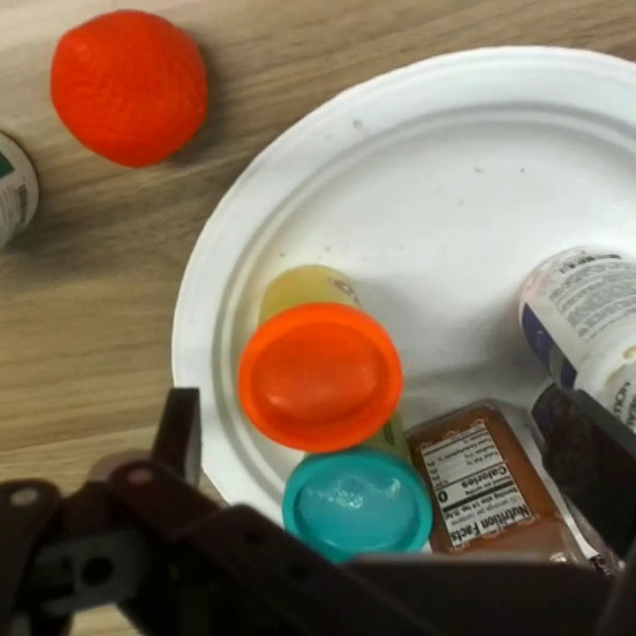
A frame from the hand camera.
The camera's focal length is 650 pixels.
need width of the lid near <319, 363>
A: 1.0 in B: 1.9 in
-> B
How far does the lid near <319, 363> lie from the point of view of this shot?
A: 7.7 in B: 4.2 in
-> A
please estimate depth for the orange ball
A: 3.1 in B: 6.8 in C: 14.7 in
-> B
